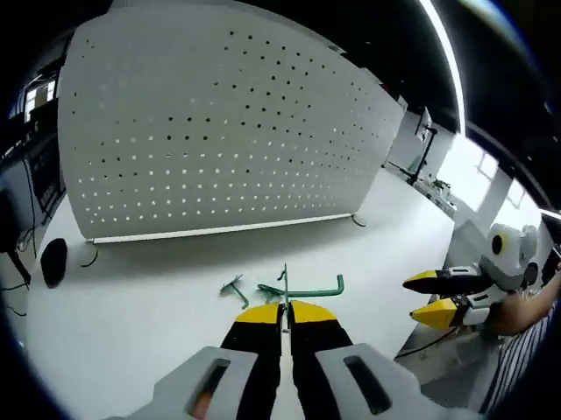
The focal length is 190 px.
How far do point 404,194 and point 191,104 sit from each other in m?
1.356

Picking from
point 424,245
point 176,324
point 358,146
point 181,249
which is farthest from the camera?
point 424,245

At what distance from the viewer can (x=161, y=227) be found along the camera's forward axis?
27.0 centimetres

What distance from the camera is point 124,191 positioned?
0.199m

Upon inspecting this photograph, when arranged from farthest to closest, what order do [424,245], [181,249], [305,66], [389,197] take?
[389,197]
[424,245]
[181,249]
[305,66]

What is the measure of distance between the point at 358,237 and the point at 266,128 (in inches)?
14.52

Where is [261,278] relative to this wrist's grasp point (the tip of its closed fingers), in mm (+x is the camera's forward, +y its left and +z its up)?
(163, 31, -52)

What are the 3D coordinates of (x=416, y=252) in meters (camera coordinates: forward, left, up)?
(0.504, -0.460, -0.126)

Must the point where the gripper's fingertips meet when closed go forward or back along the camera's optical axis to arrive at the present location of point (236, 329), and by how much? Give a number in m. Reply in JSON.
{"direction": "back", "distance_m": 0.051}

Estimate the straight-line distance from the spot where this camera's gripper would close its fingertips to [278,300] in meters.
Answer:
0.157

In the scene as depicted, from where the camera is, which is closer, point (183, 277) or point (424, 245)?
point (183, 277)

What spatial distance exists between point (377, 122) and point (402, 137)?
15.427ft

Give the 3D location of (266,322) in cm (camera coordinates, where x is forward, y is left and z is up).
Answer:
(8.1, 0.8, -5.3)

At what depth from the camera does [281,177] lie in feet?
1.098

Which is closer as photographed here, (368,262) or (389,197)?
(368,262)

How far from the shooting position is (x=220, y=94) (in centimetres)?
19.4

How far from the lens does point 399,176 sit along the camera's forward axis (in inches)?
69.11

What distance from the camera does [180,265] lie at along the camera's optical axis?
0.834 feet

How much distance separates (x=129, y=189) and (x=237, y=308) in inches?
9.26

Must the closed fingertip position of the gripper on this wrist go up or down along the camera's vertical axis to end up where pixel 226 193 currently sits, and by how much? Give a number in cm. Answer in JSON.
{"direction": "up", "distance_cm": 8.7}

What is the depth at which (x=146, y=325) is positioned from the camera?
0.521 feet

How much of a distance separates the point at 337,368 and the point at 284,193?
13.18 inches

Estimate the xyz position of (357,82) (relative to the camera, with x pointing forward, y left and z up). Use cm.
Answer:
(26.6, -14.3, 25.4)

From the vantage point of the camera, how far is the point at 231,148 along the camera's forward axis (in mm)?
254

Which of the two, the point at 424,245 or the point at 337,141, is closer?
the point at 337,141

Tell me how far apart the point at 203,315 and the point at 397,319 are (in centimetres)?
34.6

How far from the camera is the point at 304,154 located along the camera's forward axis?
0.326 m
